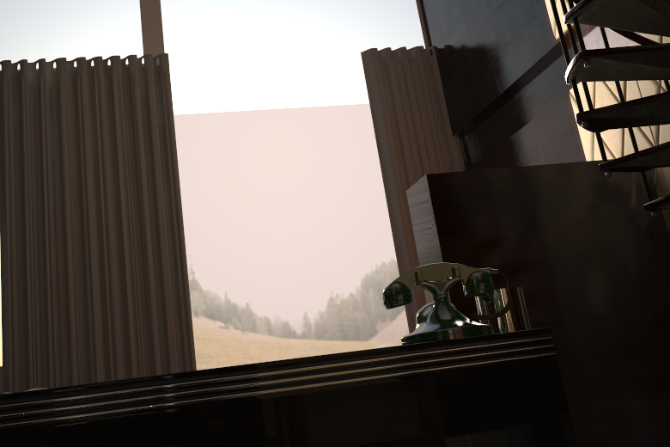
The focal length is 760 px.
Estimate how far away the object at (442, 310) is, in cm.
127.4
